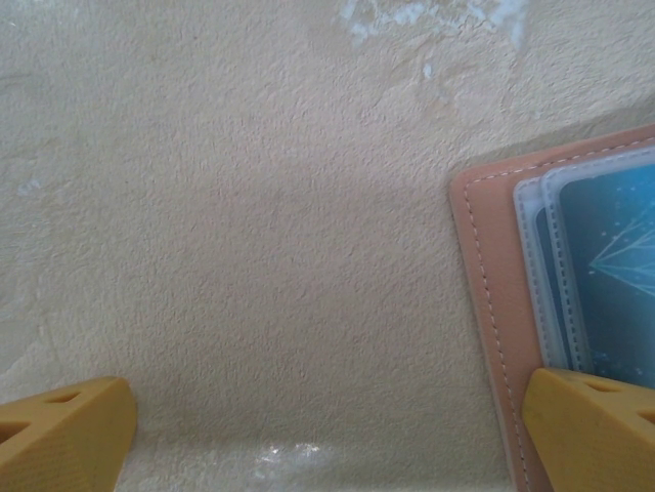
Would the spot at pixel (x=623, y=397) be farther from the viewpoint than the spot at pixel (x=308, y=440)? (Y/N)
N
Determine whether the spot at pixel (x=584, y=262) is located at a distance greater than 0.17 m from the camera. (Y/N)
N
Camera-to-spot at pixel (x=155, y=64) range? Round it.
~0.09 m
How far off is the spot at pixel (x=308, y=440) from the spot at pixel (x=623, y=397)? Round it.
~0.07 m
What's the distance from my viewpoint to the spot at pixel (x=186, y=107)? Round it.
~0.09 m
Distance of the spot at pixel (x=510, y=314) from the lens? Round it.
~0.09 m
